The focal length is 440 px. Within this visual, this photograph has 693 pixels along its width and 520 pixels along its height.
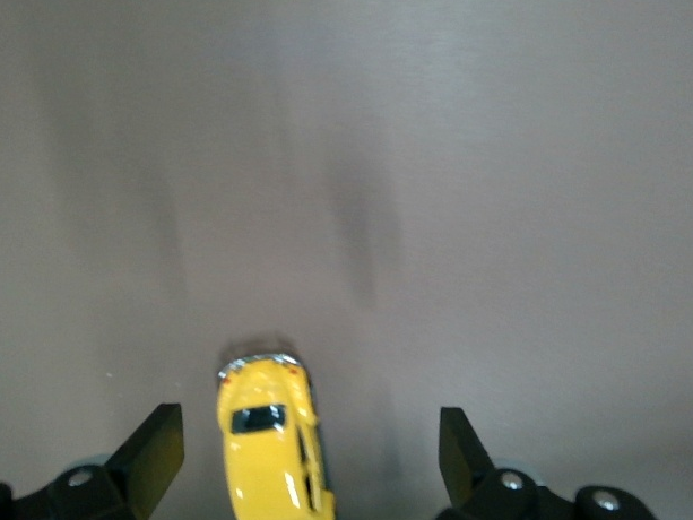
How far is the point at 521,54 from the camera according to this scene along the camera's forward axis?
0.692 feet

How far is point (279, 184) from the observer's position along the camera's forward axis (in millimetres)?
218

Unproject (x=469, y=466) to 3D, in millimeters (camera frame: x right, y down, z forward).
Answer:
(32, 54, 114)

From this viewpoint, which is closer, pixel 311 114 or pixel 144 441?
pixel 144 441

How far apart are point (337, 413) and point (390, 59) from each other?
0.593ft

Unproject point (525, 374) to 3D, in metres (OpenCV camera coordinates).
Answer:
(0.092, 0.059, 0.225)

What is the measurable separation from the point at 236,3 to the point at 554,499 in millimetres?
235

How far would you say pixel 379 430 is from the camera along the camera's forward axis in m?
0.230

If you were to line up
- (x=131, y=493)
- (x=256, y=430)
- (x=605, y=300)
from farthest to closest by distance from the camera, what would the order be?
(x=605, y=300)
(x=256, y=430)
(x=131, y=493)

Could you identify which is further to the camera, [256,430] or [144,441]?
[256,430]

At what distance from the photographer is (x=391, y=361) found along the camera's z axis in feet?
0.741

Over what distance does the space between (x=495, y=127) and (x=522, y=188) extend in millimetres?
33

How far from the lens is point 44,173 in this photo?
21.9 centimetres

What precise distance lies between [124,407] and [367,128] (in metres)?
0.193

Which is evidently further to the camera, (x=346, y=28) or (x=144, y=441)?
(x=346, y=28)

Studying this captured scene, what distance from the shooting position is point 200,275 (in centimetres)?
22.3

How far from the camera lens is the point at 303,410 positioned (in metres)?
0.209

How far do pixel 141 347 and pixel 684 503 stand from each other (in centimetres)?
29.6

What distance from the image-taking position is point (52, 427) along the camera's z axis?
0.231m

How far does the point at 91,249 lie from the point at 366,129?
0.502 ft

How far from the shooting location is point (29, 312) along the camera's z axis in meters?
0.226

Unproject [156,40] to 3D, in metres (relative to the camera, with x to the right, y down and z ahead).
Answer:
(-0.094, -0.108, 0.212)

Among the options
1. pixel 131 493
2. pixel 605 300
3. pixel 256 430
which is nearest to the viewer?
pixel 131 493
